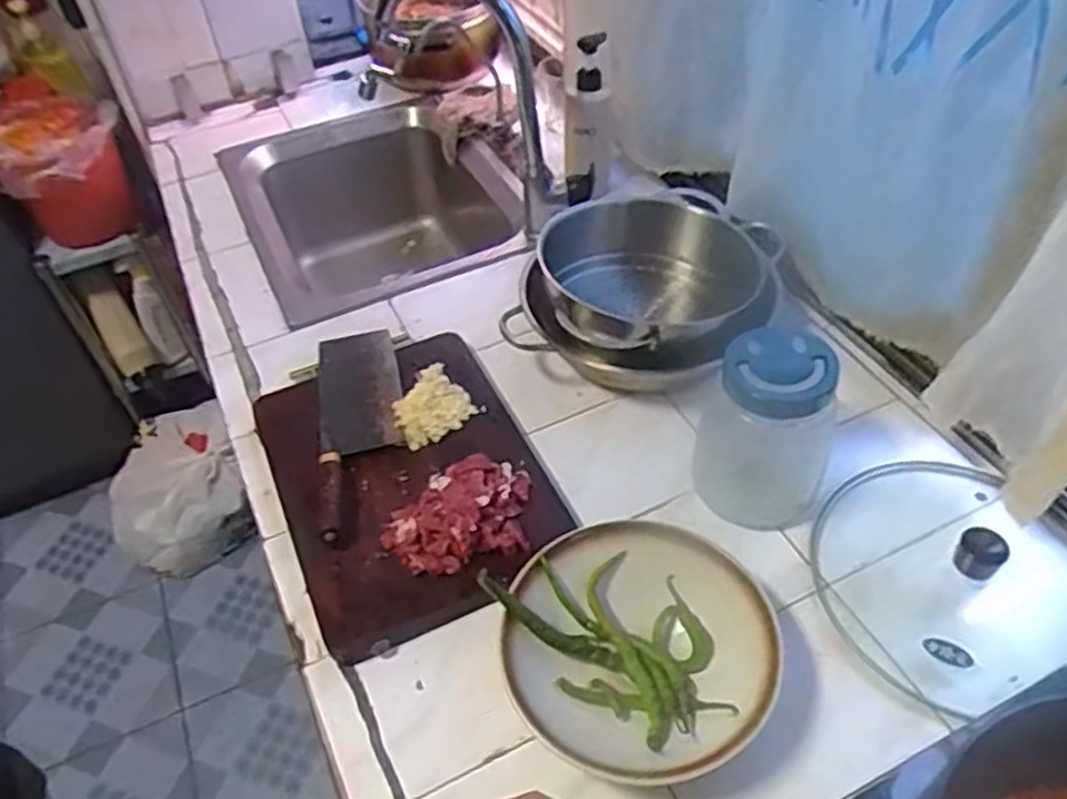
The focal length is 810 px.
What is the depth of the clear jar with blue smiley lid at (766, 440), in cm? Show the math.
Endpoints: (802, 327), (736, 524)
Physical span ≈ 19.1 cm
Span in pixels = √((802 - 736)² + (524 - 327)²) = 208 px
Depth = focal length · physical span / span in pixels = 810 · 19.1 / 208 = 74.4 cm
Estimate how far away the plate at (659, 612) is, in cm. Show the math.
Endpoints: (499, 648), (784, 650)
Physical span ≈ 23.2 cm
Span in pixels = √((784 - 499)² + (650 - 648)²) = 285 px
Depth = focal length · physical span / span in pixels = 810 · 23.2 / 285 = 65.9 cm
